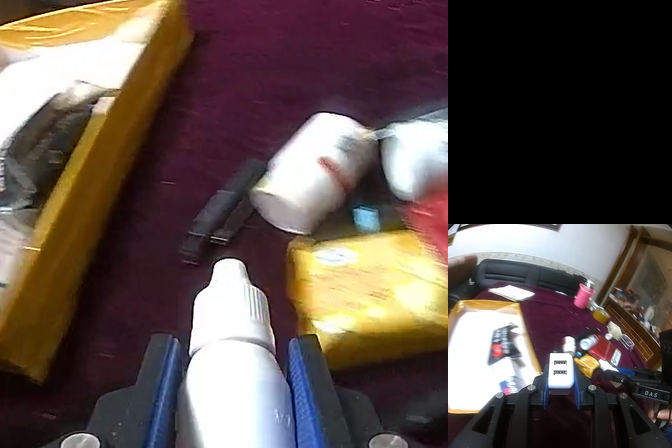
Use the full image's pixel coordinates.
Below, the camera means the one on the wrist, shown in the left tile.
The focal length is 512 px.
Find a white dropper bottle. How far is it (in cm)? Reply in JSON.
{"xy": [229, 398], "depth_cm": 10.3}
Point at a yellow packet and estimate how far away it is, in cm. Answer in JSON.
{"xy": [380, 292], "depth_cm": 18.5}
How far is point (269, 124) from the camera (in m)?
0.304
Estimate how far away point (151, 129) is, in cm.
33.4
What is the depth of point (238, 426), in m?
0.098
